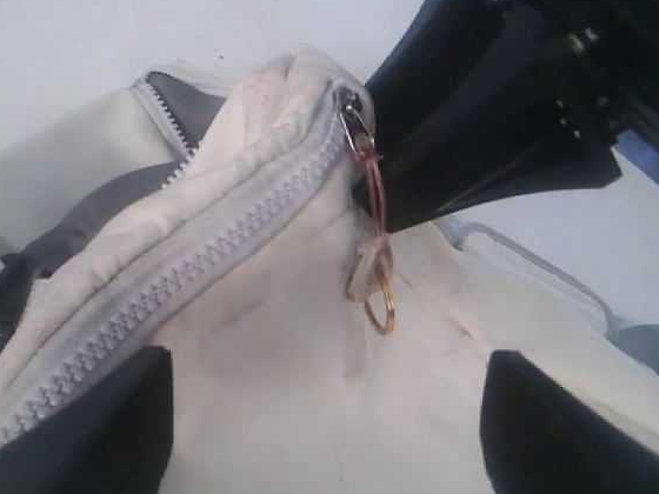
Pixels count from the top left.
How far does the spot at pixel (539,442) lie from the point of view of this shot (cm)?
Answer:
about 9.5 centimeters
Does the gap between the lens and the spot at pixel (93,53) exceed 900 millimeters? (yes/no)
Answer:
no
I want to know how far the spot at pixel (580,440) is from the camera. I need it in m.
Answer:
about 0.085 meters
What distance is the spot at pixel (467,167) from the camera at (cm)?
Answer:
about 15.3 centimeters
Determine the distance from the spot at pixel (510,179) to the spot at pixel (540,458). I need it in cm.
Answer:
about 7.9 centimeters
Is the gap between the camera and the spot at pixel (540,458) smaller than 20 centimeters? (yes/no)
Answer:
yes
